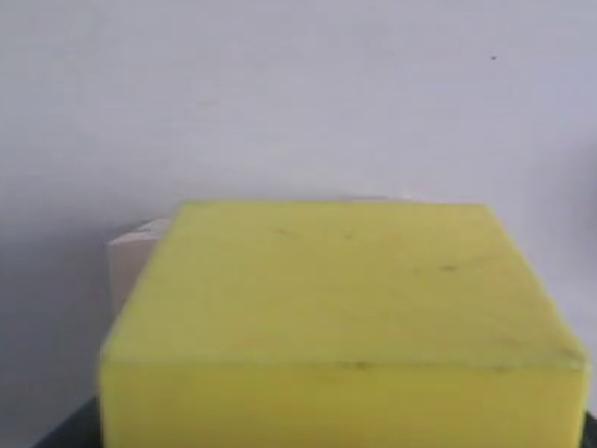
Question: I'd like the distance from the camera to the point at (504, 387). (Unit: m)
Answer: 0.080 m

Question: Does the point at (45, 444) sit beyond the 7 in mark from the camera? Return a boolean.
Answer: false

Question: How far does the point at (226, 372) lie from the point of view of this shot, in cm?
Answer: 8.0 cm

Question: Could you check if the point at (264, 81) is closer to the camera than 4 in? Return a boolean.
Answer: false

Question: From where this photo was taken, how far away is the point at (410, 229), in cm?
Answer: 11.7 cm

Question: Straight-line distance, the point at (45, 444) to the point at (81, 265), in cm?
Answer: 15.4 cm

